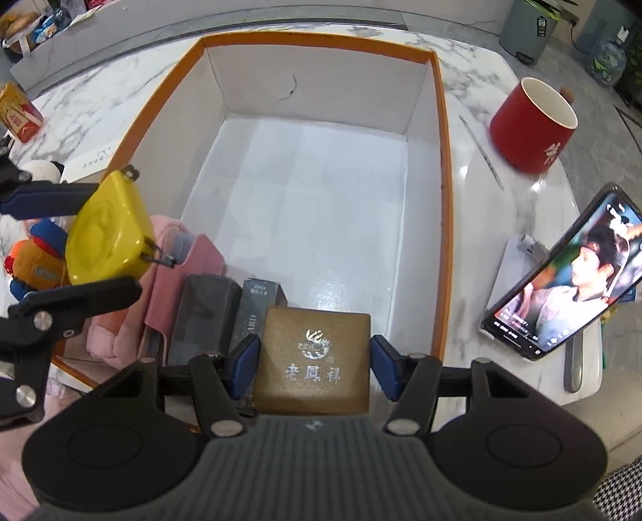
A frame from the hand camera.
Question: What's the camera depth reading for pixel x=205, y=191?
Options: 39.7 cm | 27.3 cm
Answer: 27.3 cm

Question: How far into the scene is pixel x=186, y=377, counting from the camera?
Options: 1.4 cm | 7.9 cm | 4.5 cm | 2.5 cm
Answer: 7.9 cm

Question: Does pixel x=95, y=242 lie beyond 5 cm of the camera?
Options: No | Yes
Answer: Yes

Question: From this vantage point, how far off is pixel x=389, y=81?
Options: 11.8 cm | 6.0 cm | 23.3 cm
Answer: 23.3 cm

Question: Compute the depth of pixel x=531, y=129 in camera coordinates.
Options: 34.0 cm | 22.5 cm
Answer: 22.5 cm

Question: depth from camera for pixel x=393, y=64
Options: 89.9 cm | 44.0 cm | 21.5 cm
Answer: 21.5 cm

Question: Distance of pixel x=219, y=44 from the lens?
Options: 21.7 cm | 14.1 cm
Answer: 21.7 cm

